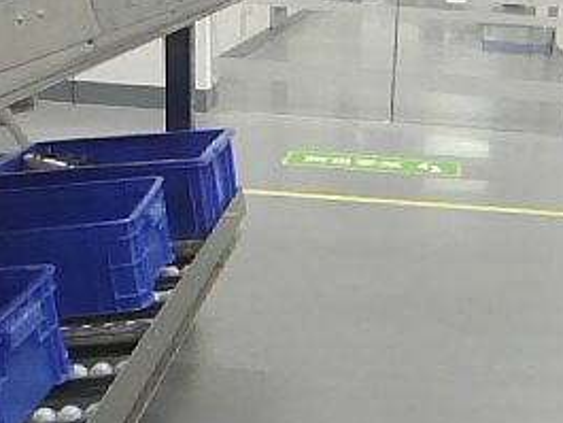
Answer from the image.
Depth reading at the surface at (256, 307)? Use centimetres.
285
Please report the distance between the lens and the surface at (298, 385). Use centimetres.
238
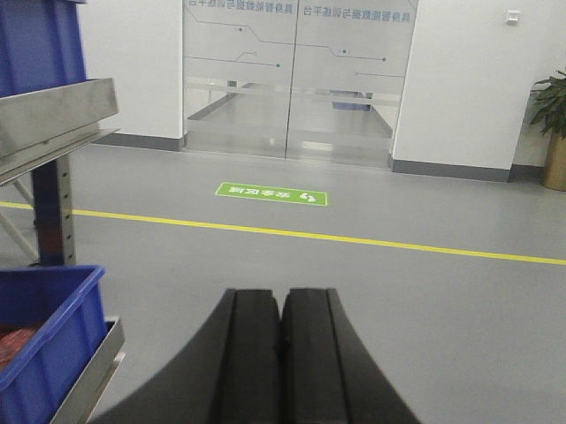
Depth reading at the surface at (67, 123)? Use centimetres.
72
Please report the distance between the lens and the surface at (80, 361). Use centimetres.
88
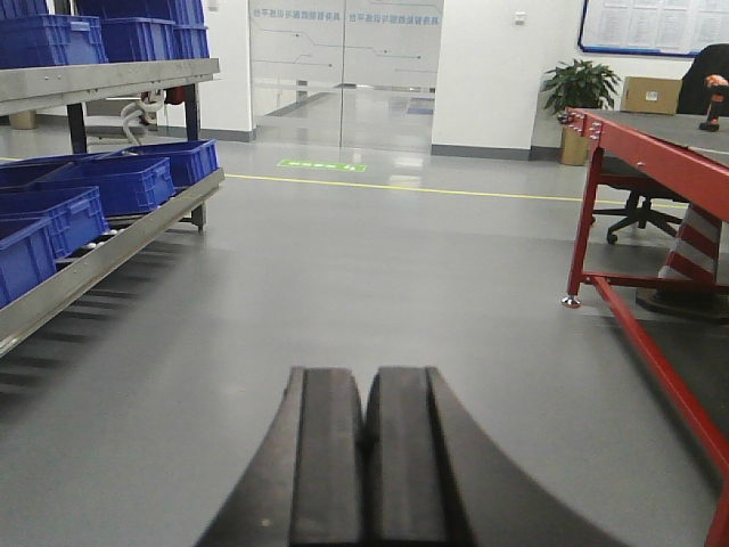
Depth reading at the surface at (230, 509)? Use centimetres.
8
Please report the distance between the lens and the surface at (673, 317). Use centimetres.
229
